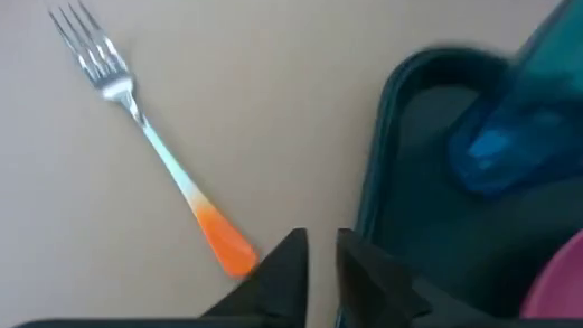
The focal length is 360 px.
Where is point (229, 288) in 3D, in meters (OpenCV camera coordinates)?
(-0.037, 0.075, 0.214)

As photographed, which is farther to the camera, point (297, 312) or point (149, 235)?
point (149, 235)

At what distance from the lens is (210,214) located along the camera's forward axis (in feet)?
0.744

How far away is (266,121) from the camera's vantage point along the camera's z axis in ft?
0.857

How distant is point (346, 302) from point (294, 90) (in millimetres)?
205

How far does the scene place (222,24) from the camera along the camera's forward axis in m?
0.289

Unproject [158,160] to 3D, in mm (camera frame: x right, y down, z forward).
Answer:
(-88, -2, 239)

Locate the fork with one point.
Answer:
(222, 239)

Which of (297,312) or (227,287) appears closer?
(297,312)

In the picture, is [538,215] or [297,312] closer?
[297,312]

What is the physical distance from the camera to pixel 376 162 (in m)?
0.231

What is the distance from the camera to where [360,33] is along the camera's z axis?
30.1 centimetres

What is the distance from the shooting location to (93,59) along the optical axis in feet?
0.851

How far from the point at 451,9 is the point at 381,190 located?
190 mm

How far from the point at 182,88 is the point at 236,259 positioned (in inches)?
5.05

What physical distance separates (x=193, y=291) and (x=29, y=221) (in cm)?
10.8

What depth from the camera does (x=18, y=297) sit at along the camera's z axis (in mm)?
198

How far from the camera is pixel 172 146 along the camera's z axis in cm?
24.5
